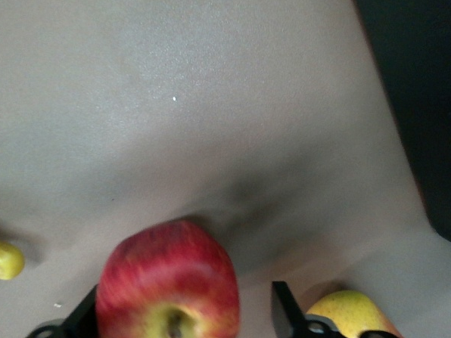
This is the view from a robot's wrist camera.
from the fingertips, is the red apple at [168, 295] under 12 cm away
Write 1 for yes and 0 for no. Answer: 1
